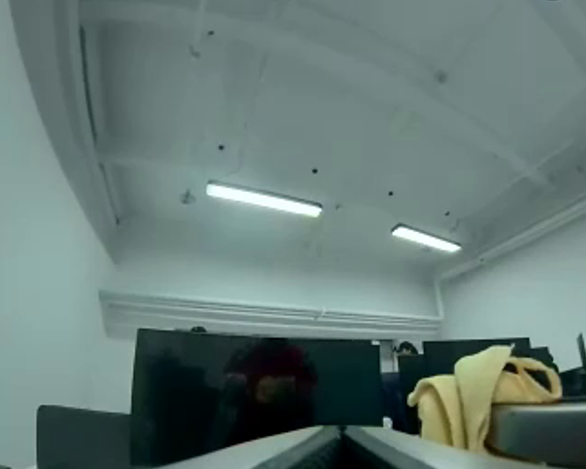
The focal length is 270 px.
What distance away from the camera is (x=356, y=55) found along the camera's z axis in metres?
2.181

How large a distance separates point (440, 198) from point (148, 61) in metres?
3.697

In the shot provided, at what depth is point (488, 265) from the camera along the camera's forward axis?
378.7cm

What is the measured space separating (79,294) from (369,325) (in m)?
3.780

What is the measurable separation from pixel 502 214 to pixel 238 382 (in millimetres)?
4571

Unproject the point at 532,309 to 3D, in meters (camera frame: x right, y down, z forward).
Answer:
(3.333, 0.934, 2.895)

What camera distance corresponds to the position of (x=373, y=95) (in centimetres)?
247.0

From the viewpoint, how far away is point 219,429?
535 mm

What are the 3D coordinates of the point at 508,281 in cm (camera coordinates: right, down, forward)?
(324.8, 61.5, 337.3)

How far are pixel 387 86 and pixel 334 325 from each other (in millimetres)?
3185

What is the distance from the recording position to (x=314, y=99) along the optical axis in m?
2.581

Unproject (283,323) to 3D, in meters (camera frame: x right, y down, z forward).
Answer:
(-0.151, 1.281, 3.831)

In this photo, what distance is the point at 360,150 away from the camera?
3038mm

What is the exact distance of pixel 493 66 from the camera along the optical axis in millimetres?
1997

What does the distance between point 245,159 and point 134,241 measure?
6.511 feet

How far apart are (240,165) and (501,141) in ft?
9.839

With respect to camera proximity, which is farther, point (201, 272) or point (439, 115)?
point (201, 272)

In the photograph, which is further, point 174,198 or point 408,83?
point 174,198

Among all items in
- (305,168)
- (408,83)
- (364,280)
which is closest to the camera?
(408,83)

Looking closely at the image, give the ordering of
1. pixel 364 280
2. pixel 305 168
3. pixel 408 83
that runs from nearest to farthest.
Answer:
pixel 408 83 → pixel 305 168 → pixel 364 280

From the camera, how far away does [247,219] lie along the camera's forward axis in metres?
4.040

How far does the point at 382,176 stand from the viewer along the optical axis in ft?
10.905
